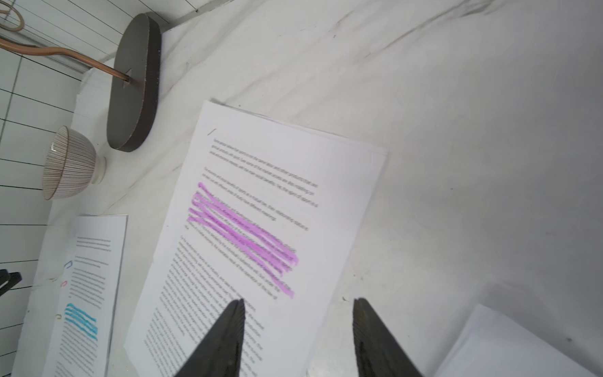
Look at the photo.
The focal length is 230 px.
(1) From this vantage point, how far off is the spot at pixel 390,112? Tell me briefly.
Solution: About 6.3 in from the camera.
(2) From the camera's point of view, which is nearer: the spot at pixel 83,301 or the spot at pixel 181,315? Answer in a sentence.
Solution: I'd say the spot at pixel 181,315.
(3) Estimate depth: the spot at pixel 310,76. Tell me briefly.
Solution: Close to 7.9 in.
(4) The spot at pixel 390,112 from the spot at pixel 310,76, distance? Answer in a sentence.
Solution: I get 3.1 in.
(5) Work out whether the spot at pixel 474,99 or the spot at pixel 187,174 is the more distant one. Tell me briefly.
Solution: Farther: the spot at pixel 187,174
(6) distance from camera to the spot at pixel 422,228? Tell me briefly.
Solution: About 5.6 in from the camera.
